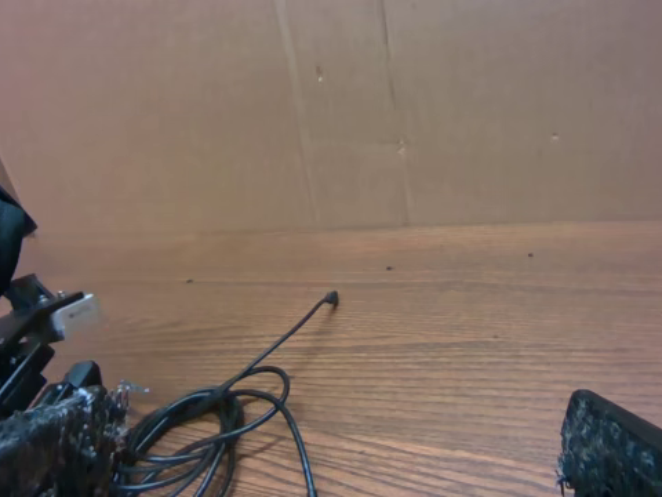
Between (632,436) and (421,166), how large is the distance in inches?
21.96

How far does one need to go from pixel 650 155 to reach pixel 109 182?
844mm

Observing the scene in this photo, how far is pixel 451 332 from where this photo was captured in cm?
41.0

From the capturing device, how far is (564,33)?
0.48m

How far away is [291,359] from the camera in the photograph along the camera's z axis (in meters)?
0.42

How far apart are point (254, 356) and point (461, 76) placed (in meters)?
0.41

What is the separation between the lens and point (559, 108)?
0.51m

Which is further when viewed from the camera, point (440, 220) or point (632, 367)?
point (440, 220)

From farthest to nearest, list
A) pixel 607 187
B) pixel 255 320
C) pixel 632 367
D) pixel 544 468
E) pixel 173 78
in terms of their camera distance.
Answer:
pixel 173 78 > pixel 607 187 > pixel 255 320 > pixel 632 367 > pixel 544 468

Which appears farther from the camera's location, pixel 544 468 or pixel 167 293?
pixel 167 293

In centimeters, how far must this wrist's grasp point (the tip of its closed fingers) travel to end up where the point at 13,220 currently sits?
26.0

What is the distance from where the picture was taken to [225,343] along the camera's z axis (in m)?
0.47

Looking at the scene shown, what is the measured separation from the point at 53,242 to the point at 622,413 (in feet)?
3.44

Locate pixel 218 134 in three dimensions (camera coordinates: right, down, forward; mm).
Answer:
(-174, -177, 702)

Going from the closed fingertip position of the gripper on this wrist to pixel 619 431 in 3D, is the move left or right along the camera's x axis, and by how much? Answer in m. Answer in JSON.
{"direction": "right", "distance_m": 0.046}

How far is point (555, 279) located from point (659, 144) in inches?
8.30

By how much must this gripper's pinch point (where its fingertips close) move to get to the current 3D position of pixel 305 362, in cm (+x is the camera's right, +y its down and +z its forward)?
(-2.6, 7.0, 31.8)

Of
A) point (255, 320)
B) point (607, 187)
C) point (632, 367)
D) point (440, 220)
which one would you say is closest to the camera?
point (632, 367)

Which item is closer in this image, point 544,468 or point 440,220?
point 544,468

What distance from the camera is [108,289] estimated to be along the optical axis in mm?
657

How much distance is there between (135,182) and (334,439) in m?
0.65

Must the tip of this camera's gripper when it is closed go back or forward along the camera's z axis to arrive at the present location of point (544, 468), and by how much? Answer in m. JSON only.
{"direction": "forward", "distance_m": 0.175}

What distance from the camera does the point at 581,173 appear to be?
0.53 metres

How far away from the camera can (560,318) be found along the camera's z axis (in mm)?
394

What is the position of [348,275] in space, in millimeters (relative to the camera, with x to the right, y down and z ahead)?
(22, 33, 547)

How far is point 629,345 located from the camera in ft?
1.14

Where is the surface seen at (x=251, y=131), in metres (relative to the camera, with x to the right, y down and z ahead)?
(-0.119, -0.176, 0.679)
